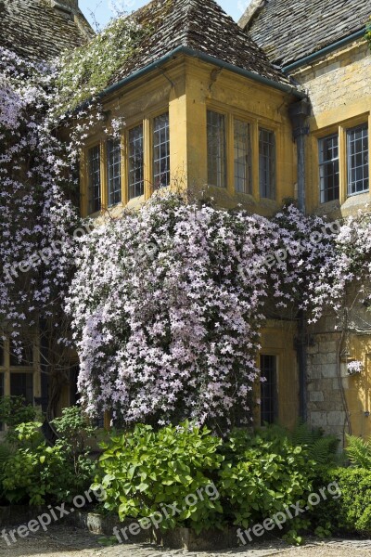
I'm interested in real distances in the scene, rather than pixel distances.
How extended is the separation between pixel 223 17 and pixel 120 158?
3100 mm

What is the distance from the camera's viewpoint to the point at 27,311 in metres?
12.8

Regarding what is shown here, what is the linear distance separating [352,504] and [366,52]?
6.68 meters

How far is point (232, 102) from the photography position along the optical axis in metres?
11.9

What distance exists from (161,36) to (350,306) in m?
5.26

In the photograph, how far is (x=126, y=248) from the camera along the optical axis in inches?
437

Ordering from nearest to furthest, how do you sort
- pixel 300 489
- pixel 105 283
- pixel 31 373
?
pixel 300 489
pixel 105 283
pixel 31 373

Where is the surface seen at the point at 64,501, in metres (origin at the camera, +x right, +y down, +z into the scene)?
(-1.55, 2.86, 9.77)

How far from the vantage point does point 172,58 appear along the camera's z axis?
11.2 m

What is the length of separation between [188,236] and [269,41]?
17.7 feet

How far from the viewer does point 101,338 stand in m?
11.0

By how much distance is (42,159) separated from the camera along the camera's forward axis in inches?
523

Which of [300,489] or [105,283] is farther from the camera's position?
[105,283]

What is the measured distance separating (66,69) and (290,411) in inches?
294

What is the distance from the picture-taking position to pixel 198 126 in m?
11.3

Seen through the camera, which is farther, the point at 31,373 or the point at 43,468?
the point at 31,373

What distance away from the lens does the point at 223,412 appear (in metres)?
10.1

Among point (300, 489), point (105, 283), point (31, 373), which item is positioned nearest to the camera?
point (300, 489)

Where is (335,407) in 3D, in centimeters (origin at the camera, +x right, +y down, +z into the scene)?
(225, 193, 1146)

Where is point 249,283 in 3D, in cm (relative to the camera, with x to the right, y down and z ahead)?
(90, 7, 1081)

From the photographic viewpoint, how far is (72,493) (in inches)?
389

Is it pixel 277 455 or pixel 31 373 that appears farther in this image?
pixel 31 373

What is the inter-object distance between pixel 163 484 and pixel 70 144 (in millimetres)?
7117
